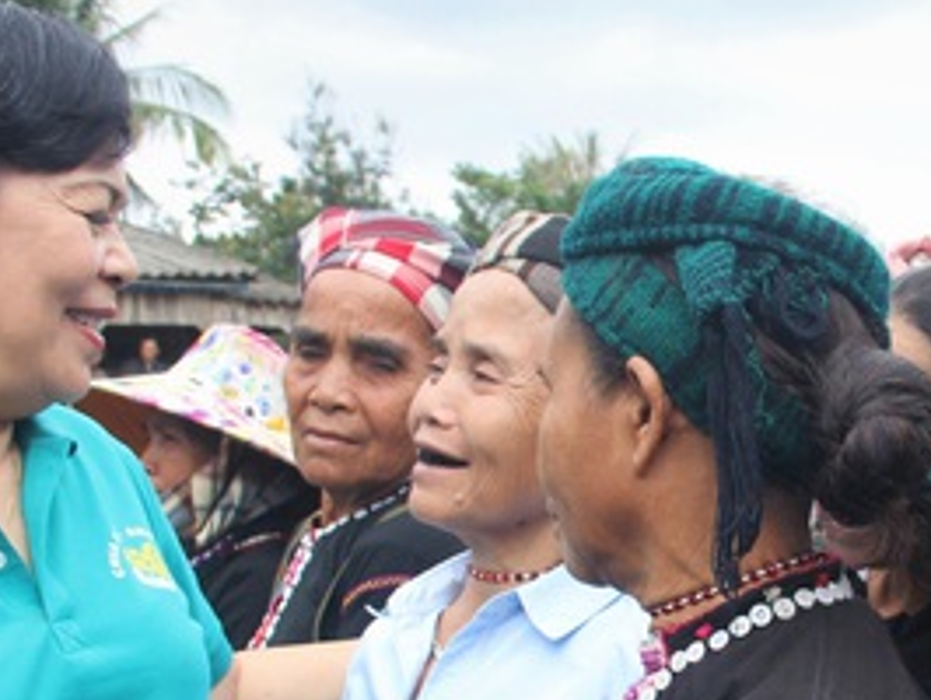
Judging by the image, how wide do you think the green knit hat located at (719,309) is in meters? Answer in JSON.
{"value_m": 0.19}
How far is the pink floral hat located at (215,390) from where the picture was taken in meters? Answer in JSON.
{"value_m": 2.33}
